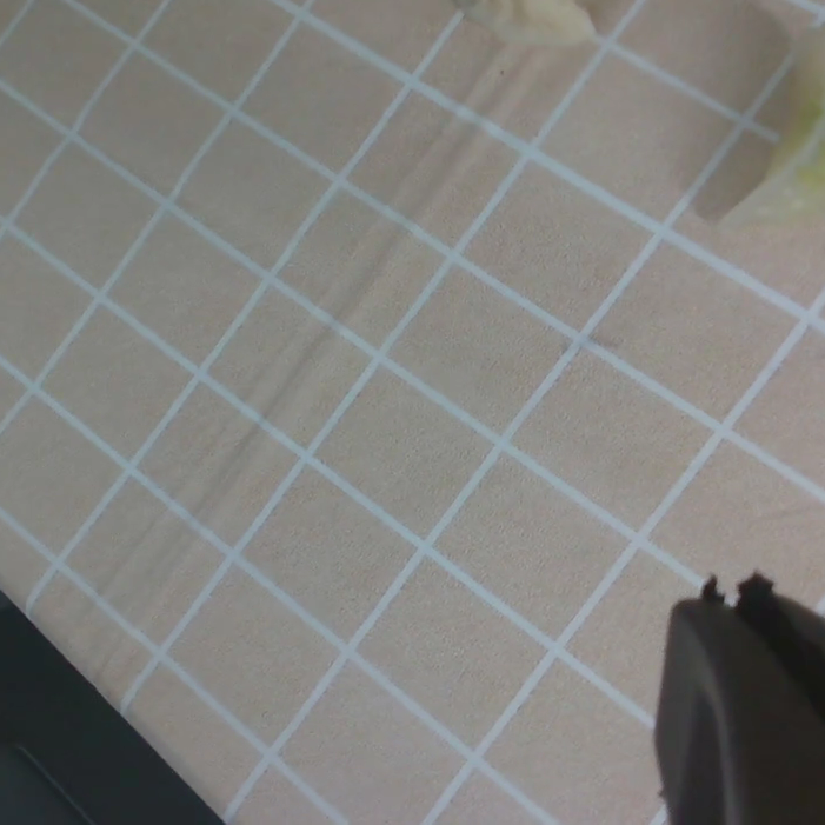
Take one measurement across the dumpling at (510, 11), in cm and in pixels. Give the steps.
Physical span ≈ 4.0 cm
Endpoints: (463, 11), (585, 11)
Span in the image = 585 - 463 = 122 px
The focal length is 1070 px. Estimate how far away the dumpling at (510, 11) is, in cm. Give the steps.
Distance from the camera = focal length * physical span / span in the image = 1070 * 4.0 / 122 = 35.1 cm
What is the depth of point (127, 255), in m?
0.380
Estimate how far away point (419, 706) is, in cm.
32.5
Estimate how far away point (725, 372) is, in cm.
31.4
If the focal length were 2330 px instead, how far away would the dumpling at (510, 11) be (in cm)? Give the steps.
Distance from the camera = focal length * physical span / span in the image = 2330 * 4.0 / 122 = 76.4 cm
